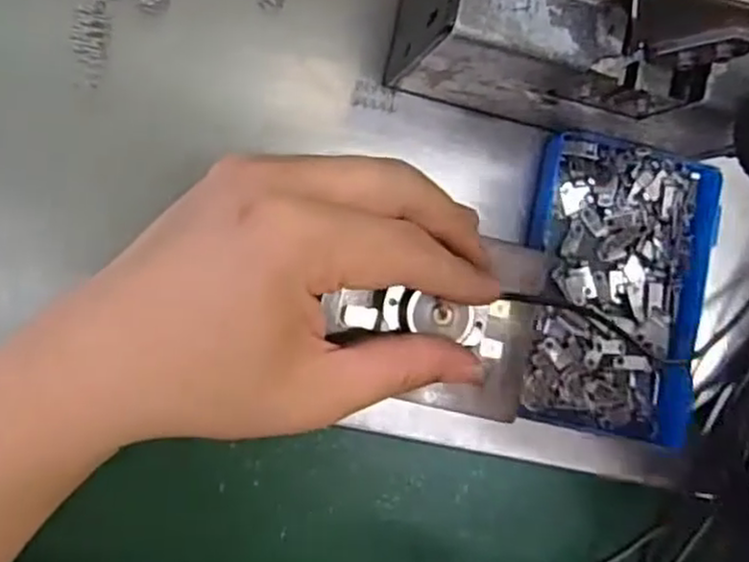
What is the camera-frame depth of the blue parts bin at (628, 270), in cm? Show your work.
Edges: (636, 143), (590, 432)
True size across the view ≈ 11.8 cm
Size in pixels = √((636 − 590)² + (432 − 143)²) = 293 px
Focal length ≈ 700 px
Distance from the camera = focal length × true size ÷ size in pixels = 700 × 11.8 ÷ 293 = 28.2 cm
